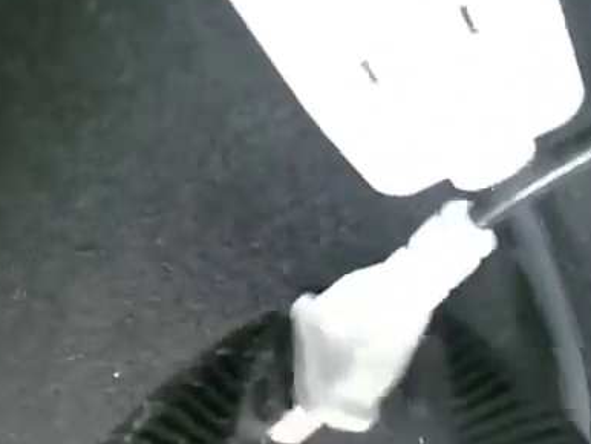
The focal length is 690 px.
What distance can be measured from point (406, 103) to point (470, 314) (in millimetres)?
43

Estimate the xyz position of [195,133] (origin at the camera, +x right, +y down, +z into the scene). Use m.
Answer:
(-0.015, -0.014, 0.110)

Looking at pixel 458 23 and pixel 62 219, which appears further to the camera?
pixel 62 219

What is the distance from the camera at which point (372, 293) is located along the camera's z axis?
0.115 metres

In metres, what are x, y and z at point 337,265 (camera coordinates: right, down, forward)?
(0.007, 0.007, 0.119)

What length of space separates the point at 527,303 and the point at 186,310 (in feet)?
0.202

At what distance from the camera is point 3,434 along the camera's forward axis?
0.514 ft

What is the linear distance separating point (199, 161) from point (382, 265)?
34 millimetres

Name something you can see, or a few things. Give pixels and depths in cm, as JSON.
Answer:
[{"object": "small white two-prong plug", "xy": [337, 359], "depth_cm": 11.9}, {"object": "white outlet block", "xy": [385, 20], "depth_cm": 9.2}]

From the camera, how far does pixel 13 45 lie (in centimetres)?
10.6

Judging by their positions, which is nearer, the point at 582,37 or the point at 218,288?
the point at 582,37

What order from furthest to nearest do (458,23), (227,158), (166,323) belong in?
(166,323) > (227,158) > (458,23)

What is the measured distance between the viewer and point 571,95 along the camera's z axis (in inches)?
3.62

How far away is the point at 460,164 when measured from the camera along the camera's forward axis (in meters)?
0.101

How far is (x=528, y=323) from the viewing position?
12.0cm

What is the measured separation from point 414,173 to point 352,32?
0.023 metres

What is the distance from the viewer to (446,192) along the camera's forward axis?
10.8cm

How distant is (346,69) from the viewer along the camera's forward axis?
0.096 meters
